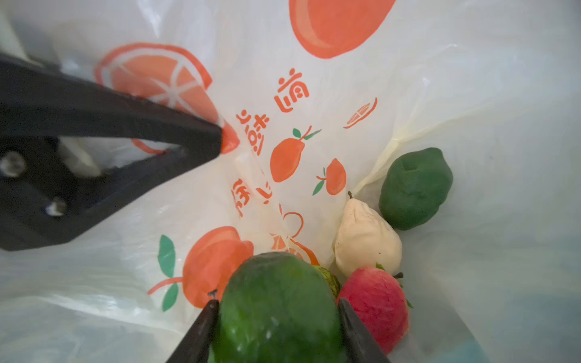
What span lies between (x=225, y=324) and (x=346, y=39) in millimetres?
168

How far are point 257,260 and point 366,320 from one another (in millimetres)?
124

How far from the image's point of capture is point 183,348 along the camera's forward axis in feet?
0.217

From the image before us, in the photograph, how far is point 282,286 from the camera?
80 millimetres

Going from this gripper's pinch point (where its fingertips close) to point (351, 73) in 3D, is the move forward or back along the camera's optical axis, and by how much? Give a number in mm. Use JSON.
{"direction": "forward", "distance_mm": 63}

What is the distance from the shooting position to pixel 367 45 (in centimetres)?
14.6

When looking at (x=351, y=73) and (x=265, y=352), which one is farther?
(x=351, y=73)

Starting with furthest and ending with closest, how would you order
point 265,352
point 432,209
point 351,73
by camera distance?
point 432,209 → point 351,73 → point 265,352

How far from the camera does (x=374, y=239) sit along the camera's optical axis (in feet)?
0.651

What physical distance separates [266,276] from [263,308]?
0.035 feet

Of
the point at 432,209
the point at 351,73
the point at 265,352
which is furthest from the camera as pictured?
the point at 432,209

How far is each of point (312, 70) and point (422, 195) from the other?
6.02 inches

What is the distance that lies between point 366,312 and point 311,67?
17.9cm

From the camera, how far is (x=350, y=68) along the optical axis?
155mm

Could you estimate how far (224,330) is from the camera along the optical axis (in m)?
0.076

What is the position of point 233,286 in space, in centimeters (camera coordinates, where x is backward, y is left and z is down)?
(-8.5, 2.1, 3.8)

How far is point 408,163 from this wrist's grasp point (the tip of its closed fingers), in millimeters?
183

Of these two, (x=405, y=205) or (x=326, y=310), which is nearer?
(x=326, y=310)

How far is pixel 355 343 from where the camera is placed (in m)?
0.069

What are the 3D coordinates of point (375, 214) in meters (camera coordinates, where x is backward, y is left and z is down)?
(-0.210, -0.096, 0.023)

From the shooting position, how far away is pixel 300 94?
15.2cm

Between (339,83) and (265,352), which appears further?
(339,83)

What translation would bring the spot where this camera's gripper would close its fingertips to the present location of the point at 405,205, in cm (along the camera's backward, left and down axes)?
(-11.3, -12.5, -3.5)

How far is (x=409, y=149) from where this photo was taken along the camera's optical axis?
234 millimetres

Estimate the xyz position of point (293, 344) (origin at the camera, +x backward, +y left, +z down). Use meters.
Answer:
(-0.071, -0.004, 0.050)

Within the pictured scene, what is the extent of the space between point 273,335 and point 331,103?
16.0cm
